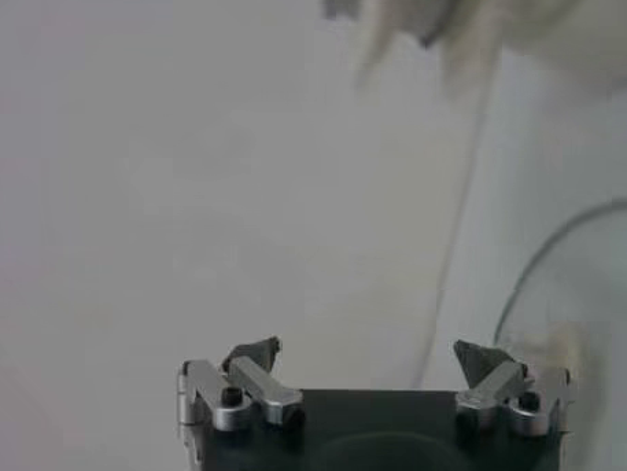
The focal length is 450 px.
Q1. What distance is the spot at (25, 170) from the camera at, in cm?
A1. I'd estimate 58.4 centimetres.

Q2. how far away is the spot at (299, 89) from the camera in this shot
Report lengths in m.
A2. 0.573 metres from the camera.

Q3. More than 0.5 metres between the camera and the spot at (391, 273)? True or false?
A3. true

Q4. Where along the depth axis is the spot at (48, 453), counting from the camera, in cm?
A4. It's about 62.2 centimetres away.

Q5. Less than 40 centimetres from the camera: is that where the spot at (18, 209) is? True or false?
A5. false

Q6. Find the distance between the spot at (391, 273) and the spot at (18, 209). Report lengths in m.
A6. Approximately 0.476 metres.

